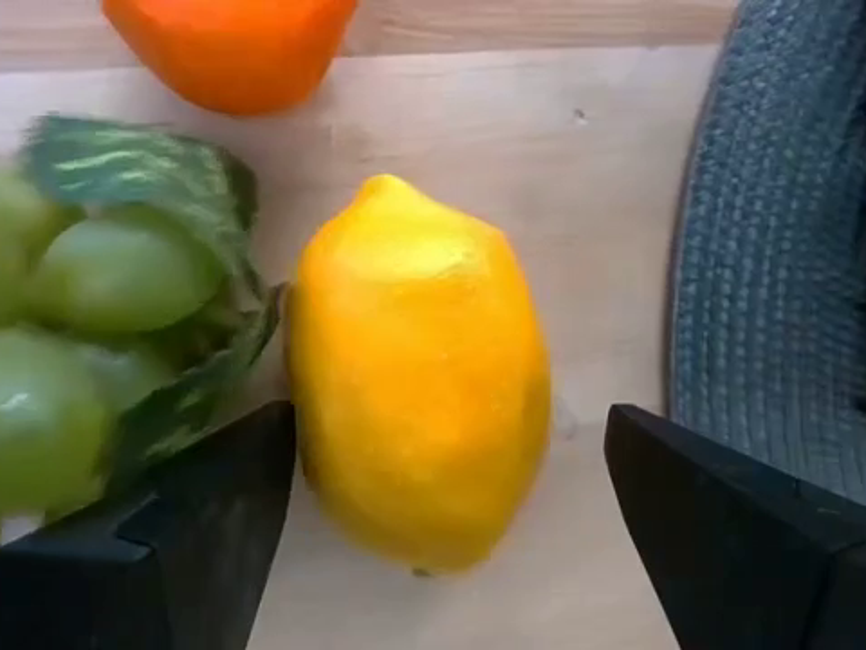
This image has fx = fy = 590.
**If you rotated the image a half turn, which side of the lemon near (419, 369) would the orange fruit near (230, 46) be on, left or right?**
right

**If you crop this photo a little at a time from the bottom edge, which of the lemon near (419, 369) or the orange fruit near (230, 46) gets cut off first?**
the lemon

**After swapping the lemon near (419, 369) with the orange fruit near (230, 46), is the lemon near (419, 369) on the left or right side of the orange fruit near (230, 46), as seen by the camera?**
left

